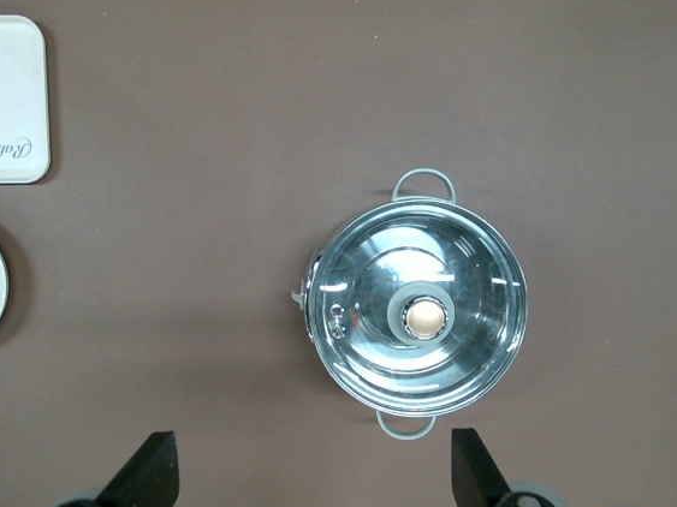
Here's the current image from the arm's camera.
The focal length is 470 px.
How far must you still advance to be level with the pot at (x=421, y=321)?
[1] 1183 millimeters [2] 590 millimeters [3] 294 millimeters
-> [3]
I need to line up with the pot at (x=421, y=321). How far sideways?
[1] left: 88 millimeters [2] right: 88 millimeters
-> [2]
